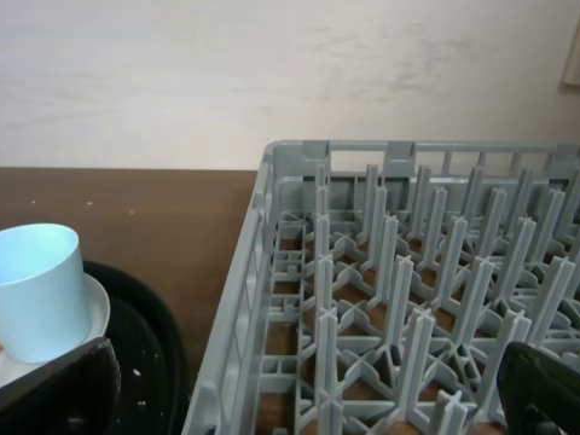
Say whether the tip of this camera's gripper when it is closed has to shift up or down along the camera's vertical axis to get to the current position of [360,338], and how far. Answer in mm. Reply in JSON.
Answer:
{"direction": "down", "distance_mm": 59}

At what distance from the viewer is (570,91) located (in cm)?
54.2

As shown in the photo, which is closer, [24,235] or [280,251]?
[24,235]

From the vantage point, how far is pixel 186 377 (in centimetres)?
27.2

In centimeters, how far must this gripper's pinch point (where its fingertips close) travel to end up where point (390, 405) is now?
18.8

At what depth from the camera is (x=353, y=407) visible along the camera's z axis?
251 mm

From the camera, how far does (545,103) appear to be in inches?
21.76

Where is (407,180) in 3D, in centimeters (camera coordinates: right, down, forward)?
(13.8, -4.3, 45.5)

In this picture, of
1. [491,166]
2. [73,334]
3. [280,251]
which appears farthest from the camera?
[491,166]

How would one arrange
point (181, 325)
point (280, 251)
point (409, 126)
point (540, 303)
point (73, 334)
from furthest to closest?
point (409, 126) > point (280, 251) > point (181, 325) > point (73, 334) > point (540, 303)

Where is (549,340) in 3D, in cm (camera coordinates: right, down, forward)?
(19.8, 9.4, 29.1)

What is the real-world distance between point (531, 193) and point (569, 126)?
0.217m

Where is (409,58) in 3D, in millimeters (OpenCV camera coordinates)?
(166, -221, 537)

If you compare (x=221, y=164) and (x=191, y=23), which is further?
(x=221, y=164)

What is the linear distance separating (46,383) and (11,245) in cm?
28.6

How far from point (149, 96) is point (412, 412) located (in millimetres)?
542

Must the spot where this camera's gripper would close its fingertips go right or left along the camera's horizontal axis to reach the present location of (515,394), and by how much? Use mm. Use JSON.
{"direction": "right", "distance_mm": 48}

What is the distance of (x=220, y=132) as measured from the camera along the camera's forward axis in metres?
0.611

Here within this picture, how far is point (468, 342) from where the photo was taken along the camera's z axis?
0.291 metres

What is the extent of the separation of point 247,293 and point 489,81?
1.623 feet

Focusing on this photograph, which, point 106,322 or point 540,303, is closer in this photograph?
point 540,303

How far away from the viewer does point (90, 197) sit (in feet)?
1.842

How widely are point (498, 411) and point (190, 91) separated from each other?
0.537 metres

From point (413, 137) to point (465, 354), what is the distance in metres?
0.386

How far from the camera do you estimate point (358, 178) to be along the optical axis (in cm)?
46.6

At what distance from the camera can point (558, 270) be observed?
0.257m

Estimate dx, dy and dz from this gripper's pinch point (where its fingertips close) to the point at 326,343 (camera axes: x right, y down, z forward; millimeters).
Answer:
(19, 38, 131)
